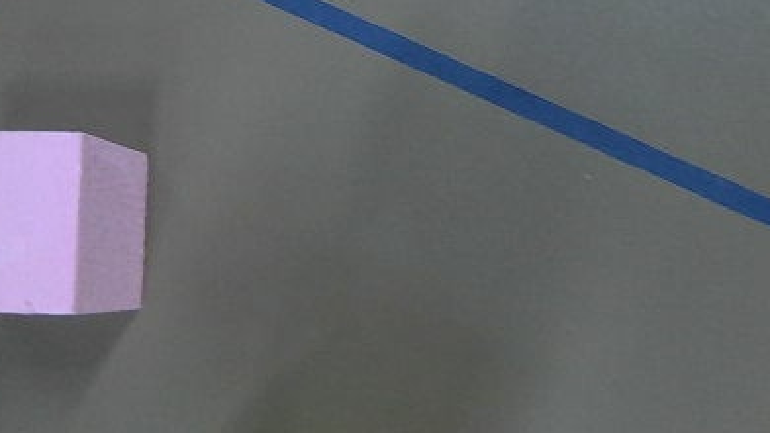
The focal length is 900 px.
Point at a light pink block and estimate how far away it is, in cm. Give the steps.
Location: (10, 222)
Opposite edges: (16, 315), (23, 132)
Size in the image = √((23 − 16)² + (315 − 132)²) = 183 px
Physical size ≈ 6.1 cm
Distance = focal length × physical size / size in the image = 900 × 6.1 / 183 = 30.0 cm
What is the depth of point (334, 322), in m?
0.355
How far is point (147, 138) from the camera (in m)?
0.365
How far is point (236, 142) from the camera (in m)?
0.364
